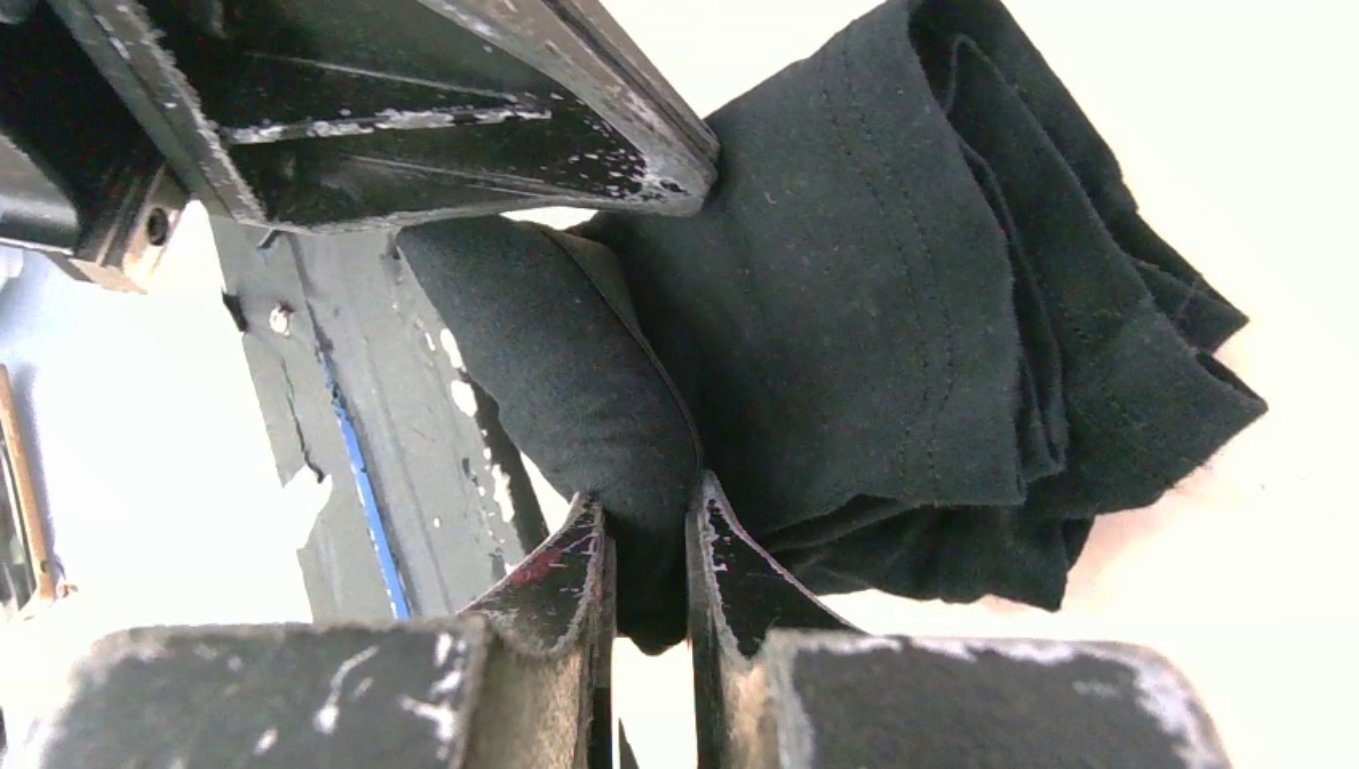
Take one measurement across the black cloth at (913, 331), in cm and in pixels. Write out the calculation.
Real size ≈ 10.1 cm
Edges: (588, 488), (1143, 222)
Apparent size = √((1143 - 588)² + (488 - 222)²) = 615 px
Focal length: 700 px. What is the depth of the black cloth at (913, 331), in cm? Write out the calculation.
Distance = focal length · real size / apparent size = 700 · 10.1 / 615 = 11.5 cm
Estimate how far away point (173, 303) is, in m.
0.319
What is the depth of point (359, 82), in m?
0.106
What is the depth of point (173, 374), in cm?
32.1
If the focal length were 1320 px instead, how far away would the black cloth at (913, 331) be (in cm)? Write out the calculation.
Distance = focal length · real size / apparent size = 1320 · 10.1 / 615 = 21.7 cm
